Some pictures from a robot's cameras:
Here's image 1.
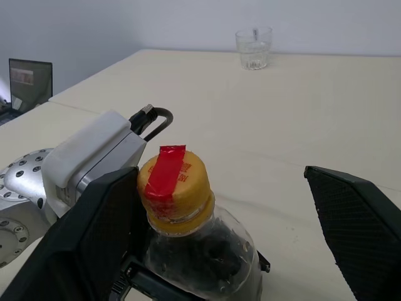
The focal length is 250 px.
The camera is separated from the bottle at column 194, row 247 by 4.5 in.
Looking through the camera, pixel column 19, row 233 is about 7.1 in away.
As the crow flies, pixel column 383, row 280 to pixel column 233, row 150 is 12.5 in.
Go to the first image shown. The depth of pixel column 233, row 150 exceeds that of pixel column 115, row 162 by 10.3 in.
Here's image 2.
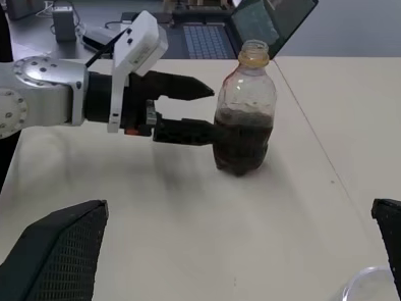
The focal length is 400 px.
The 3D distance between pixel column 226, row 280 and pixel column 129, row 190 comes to 5.8 in.
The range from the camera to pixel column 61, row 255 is 2.8 in.
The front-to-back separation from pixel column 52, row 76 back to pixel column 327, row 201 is 3.2 in.
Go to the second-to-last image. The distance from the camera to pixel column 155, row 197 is 3.5 in.
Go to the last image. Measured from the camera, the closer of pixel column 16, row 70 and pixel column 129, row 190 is pixel column 16, row 70.
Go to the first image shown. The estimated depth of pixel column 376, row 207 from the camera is 2.6 in.
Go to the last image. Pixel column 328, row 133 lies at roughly 21.7 in from the camera.
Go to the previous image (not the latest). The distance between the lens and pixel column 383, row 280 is 2.4 in.
